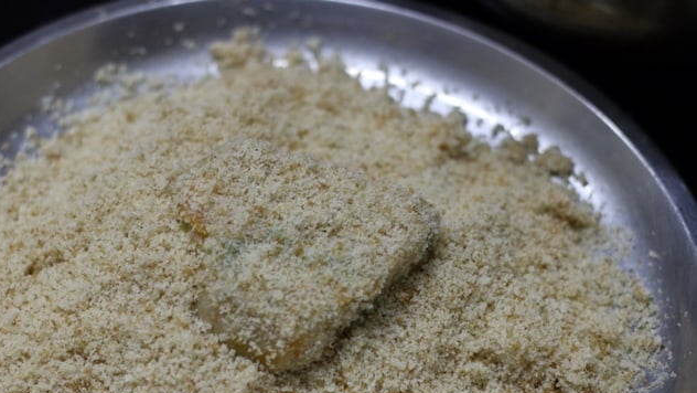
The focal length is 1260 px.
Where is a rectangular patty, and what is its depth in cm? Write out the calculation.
Location: (295, 246)
Opposite edges: (180, 222), (425, 251)
Apparent size = √((425 - 180)² + (251 - 222)²) = 247 px
Actual size ≈ 6.3 cm
Depth = focal length × actual size / apparent size = 1260 × 6.3 / 247 = 32.1 cm
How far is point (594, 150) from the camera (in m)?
0.377
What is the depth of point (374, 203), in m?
0.331
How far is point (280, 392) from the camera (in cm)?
32.0
